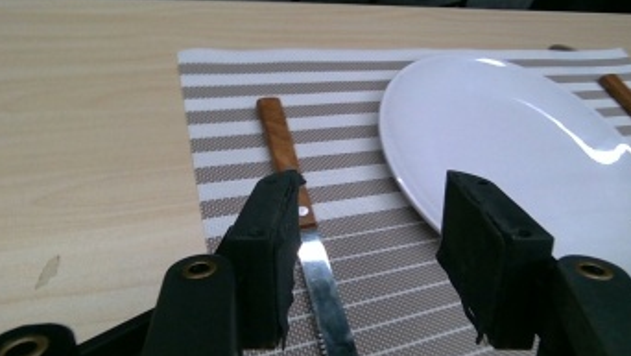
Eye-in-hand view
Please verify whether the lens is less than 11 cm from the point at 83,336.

Nope.

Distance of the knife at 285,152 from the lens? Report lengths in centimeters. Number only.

24.1

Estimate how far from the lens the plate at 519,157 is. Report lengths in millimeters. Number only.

279

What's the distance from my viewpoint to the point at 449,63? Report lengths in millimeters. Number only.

311

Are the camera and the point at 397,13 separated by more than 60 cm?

Nope.

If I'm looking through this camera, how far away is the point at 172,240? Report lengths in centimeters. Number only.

20.6

